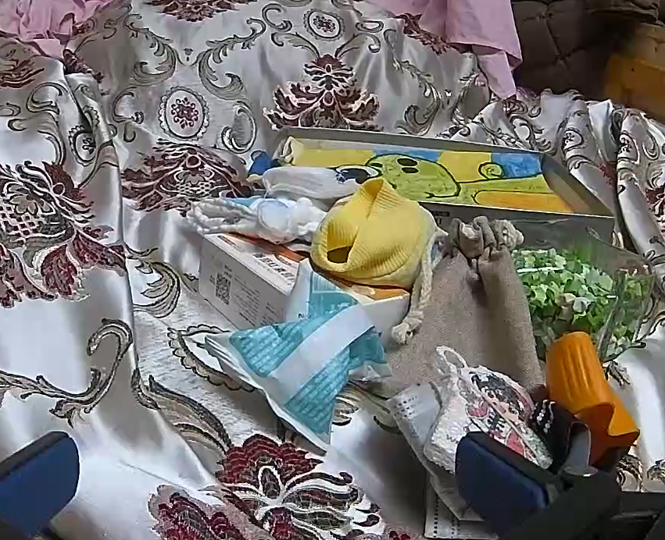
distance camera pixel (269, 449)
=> 26cm
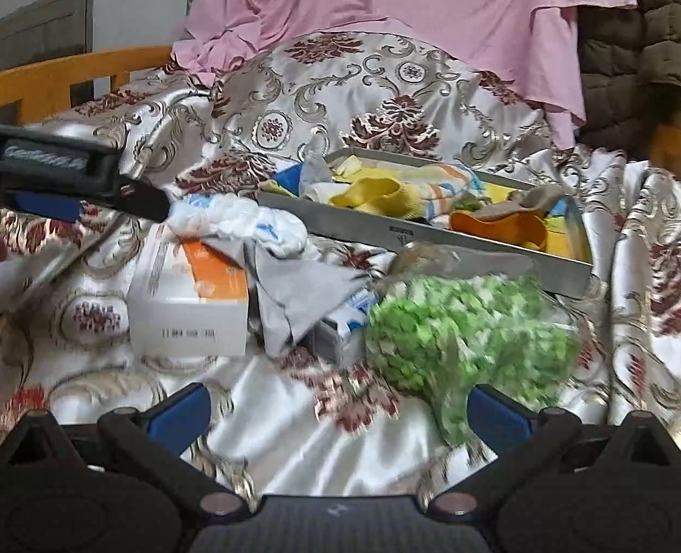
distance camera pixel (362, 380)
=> 26cm
